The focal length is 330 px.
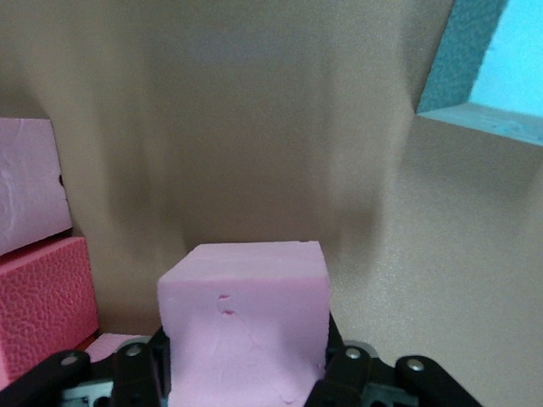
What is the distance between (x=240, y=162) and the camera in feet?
0.551

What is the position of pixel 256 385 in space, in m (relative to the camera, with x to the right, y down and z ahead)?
(-0.007, 0.067, 0.124)

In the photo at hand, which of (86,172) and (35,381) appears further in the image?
(86,172)

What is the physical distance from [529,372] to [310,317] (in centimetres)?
13.7

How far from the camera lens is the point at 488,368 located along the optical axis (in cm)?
17.1

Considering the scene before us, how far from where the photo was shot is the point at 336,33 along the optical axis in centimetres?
14.9

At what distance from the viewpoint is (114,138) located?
0.575 feet

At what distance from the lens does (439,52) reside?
0.456 feet

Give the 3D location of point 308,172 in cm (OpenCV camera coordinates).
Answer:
(1.7, -1.7, 16.4)

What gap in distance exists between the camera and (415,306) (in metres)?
0.170

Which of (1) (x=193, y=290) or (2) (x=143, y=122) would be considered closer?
(1) (x=193, y=290)

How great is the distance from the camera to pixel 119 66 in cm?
16.7

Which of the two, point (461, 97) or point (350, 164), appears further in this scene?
point (350, 164)

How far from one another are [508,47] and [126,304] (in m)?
0.213

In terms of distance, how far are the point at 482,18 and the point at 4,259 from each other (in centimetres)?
21.9

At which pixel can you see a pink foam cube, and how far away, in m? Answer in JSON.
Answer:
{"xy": [244, 326], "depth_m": 0.119}

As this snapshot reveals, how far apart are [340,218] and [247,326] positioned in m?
0.074

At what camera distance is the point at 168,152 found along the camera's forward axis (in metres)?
0.172
